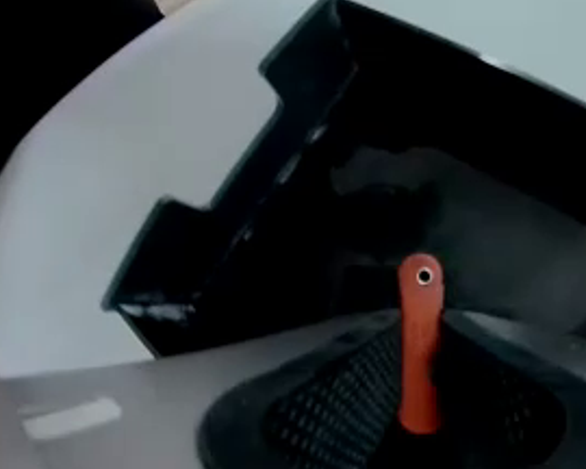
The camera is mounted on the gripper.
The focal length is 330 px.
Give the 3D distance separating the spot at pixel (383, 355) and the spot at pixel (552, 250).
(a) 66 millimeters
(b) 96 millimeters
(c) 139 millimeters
(b)

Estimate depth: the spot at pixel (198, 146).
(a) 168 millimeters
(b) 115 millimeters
(a)

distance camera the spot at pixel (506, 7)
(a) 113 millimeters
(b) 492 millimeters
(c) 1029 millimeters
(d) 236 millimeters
(a)

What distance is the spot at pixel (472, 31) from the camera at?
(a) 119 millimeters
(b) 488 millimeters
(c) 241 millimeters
(a)

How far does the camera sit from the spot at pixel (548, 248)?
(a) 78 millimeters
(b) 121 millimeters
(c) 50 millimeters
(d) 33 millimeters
(b)

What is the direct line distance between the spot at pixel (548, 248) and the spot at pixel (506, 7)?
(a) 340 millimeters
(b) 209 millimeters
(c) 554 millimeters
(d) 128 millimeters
(d)

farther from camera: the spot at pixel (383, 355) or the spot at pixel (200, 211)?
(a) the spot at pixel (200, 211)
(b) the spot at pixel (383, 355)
(a)

